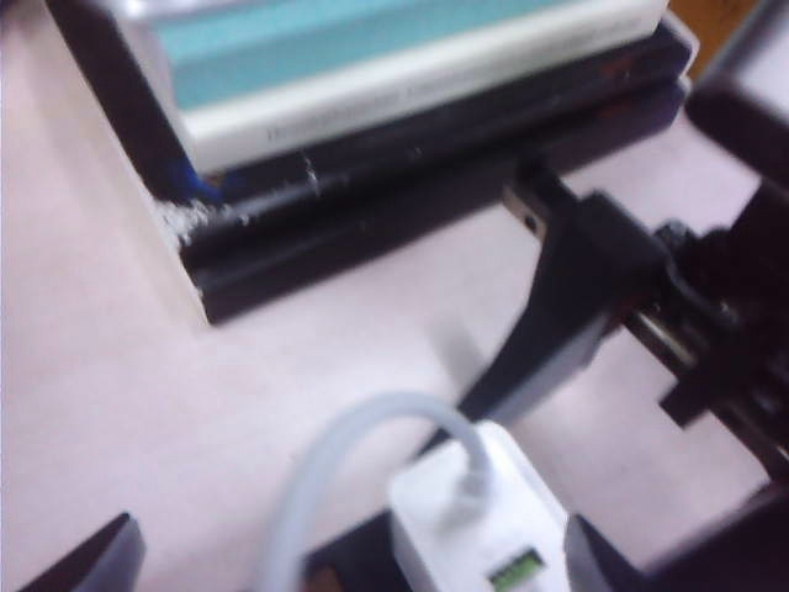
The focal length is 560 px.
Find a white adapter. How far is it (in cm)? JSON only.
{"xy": [459, 542], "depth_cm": 12.2}
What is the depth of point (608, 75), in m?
0.29
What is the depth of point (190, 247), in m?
0.20
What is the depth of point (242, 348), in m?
0.24
